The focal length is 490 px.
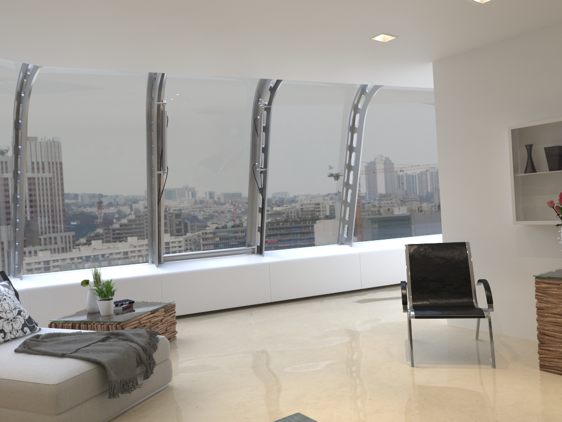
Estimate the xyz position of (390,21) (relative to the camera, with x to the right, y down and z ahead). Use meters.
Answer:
(0.91, -1.58, 4.06)

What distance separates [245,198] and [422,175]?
128 inches

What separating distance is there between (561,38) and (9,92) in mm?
5682

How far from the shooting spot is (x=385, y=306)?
6.52 metres

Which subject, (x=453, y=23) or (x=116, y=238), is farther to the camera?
(x=116, y=238)

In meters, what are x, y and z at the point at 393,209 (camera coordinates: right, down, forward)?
(1.93, -0.02, 8.35)

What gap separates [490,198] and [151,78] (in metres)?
4.13

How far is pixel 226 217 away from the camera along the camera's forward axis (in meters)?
7.13

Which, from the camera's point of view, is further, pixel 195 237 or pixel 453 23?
pixel 195 237

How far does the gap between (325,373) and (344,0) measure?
2.95 metres

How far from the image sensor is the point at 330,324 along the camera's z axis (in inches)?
225

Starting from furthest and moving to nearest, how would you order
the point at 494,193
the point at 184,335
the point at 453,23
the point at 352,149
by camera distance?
the point at 352,149 > the point at 184,335 > the point at 494,193 > the point at 453,23

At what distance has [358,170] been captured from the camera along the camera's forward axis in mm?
7485

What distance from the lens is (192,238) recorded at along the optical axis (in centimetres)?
700

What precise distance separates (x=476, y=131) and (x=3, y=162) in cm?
531

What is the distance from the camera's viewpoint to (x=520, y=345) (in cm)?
451

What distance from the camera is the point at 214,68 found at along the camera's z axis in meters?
5.10

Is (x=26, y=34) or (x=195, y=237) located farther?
(x=195, y=237)

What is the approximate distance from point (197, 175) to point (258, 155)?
34.9 inches

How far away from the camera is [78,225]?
6.30 metres

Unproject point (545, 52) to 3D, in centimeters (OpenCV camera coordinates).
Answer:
(240, -144, 441)

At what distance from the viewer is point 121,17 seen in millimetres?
3649

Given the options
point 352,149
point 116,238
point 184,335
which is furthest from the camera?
point 352,149
